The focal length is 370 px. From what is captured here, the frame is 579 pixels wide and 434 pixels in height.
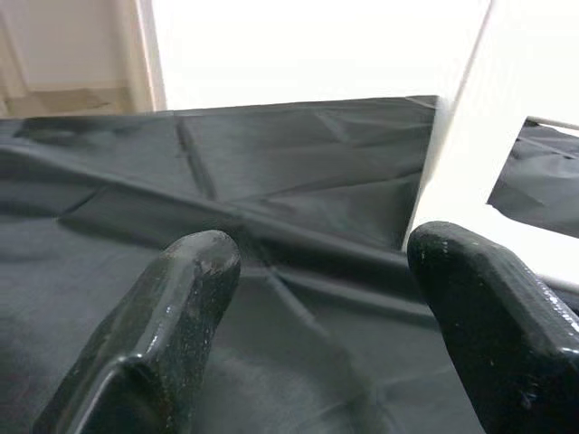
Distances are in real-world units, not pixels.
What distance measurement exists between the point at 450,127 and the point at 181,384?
215 millimetres

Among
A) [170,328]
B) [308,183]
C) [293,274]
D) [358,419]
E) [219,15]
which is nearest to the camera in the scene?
[170,328]

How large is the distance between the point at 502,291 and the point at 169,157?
0.371 m

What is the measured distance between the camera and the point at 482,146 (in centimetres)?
22.5

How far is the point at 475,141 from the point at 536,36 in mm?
61

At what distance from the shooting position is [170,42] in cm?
56.6

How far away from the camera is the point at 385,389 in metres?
0.161

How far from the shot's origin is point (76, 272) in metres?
0.228

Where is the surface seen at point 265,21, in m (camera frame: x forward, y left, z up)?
(0.603, 0.045, 0.322)

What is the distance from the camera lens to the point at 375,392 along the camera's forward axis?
0.523 ft

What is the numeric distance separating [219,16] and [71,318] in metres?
0.529

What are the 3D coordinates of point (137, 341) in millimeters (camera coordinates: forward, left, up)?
(57, 24, -19)

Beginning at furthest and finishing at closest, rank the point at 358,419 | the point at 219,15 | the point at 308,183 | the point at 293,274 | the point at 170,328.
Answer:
the point at 219,15
the point at 308,183
the point at 293,274
the point at 358,419
the point at 170,328

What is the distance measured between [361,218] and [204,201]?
0.123 m

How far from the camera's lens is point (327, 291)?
0.220 metres

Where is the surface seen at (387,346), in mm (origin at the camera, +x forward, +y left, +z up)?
(183, -47, -65)

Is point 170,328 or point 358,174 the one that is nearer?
point 170,328

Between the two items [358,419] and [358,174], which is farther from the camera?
[358,174]

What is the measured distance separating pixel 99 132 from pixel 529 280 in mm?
501

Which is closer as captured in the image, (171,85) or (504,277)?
(504,277)

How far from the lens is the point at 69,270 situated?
23.0cm

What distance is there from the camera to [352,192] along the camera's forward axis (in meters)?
0.325

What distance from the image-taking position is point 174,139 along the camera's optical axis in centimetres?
44.0
